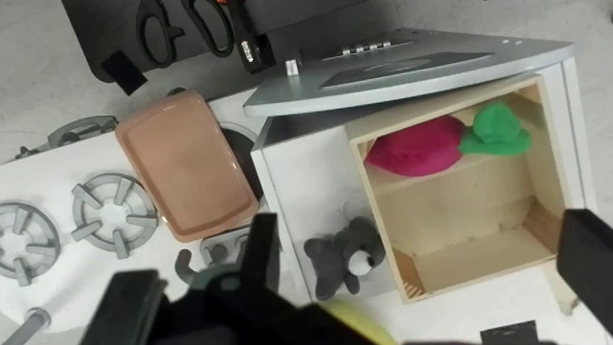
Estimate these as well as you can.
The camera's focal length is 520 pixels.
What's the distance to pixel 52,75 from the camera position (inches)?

50.3 inches

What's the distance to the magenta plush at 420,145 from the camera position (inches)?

14.1 inches

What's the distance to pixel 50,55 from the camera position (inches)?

49.8 inches

